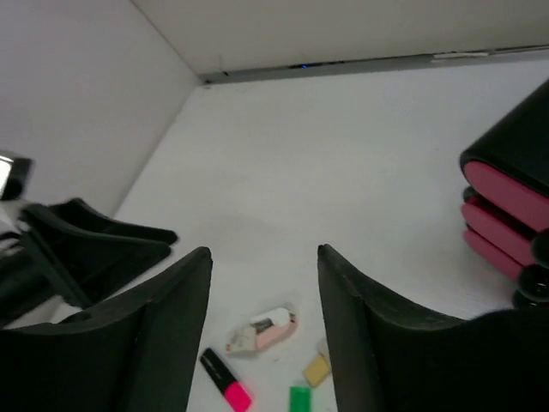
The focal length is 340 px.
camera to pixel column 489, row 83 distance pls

That's 19.3 inches.

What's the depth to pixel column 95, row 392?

I'd say 2.4 inches.

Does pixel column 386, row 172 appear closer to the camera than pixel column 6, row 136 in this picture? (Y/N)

Y.

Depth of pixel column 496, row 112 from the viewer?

Roughly 18.2 inches from the viewpoint.

